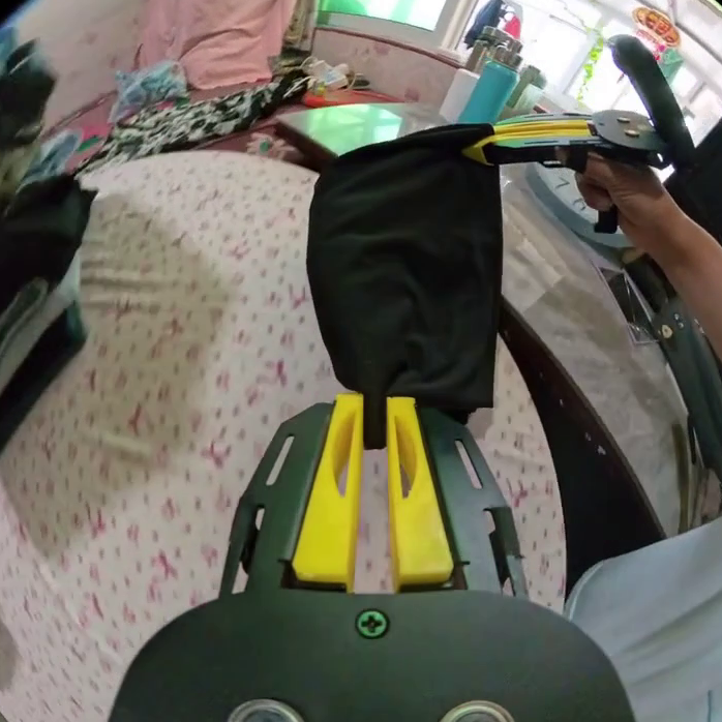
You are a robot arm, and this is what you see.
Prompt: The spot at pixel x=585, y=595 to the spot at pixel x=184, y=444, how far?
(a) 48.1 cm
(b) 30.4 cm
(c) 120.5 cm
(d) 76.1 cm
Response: a

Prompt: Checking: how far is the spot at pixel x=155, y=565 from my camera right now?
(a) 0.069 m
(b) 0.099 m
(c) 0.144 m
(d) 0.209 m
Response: c

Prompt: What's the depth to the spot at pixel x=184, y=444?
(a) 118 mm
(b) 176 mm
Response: b

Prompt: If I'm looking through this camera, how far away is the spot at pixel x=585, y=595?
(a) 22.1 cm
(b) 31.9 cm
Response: a

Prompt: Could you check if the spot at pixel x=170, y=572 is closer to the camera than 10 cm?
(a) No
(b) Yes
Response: a

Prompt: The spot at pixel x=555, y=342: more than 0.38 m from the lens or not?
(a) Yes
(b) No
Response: b

